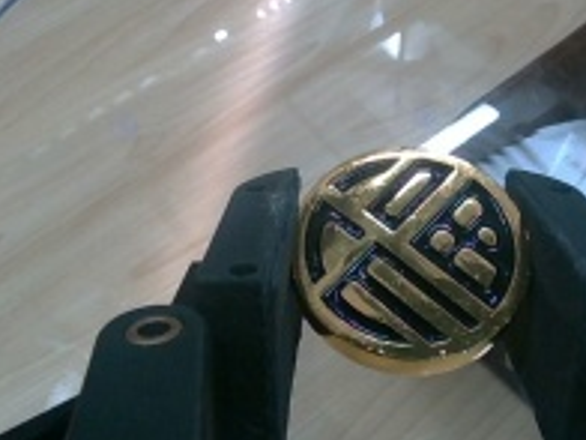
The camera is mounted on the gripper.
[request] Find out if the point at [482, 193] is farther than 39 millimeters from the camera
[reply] Yes.
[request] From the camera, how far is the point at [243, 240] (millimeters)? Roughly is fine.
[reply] 86 millimeters.
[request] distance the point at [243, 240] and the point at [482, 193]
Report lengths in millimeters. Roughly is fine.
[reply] 38 millimeters.
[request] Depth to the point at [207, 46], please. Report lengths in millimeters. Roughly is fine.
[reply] 343 millimeters.
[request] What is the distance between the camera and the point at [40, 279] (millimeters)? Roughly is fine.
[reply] 271 millimeters.
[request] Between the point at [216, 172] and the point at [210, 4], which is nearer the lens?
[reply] The point at [216, 172].
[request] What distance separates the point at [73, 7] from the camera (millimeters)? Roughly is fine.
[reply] 370 millimeters.
